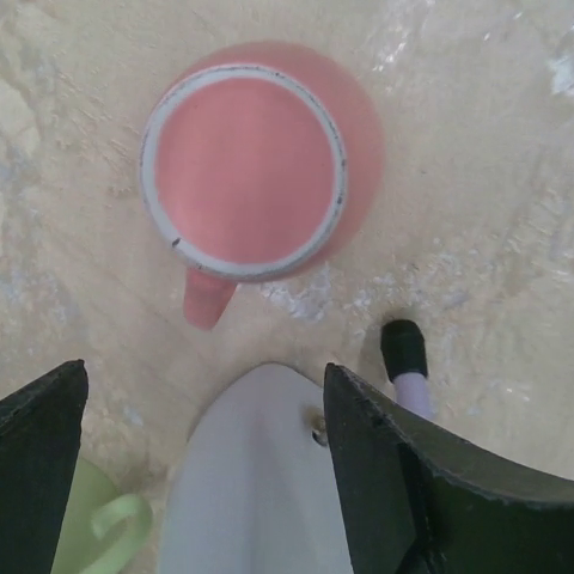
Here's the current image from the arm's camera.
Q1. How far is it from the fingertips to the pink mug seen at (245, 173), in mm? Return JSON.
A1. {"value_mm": 58}

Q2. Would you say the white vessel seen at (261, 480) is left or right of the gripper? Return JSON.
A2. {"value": "right"}

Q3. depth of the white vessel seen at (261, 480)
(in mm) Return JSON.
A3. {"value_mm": 200}

